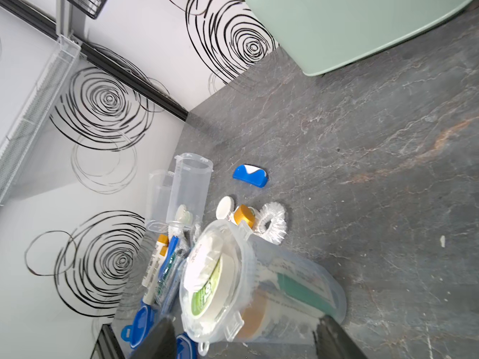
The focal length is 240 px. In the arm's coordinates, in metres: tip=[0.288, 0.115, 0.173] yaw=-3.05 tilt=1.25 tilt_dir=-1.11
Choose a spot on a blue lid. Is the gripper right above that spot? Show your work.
Blue lid: pixel (186, 348)
Where the gripper would land: (405, 355)
Error right in the picture ~ -0.314 m
Error up in the picture ~ 0.021 m
Picture right, in the arm's axes = (cos(yaw), sin(yaw)) = (cos(-3.05), sin(-3.05)) = (-0.996, -0.091)
Picture up, in the arm's axes = (-sin(yaw), cos(yaw)) = (0.091, -0.996)
Move = error right * picture right + error up * picture up = -0.314 * (-0.996, -0.091) + 0.021 * (0.091, -0.996) = (0.315, 0.008) m
Target = tip + move = (0.288, 0.115) + (0.315, 0.008) = (0.603, 0.123) m
Length of the move = sqrt(0.315**2 + 0.008**2) = 0.315 m
Lined up (within 0.02 m)? 0.315 >= 0.02, so no
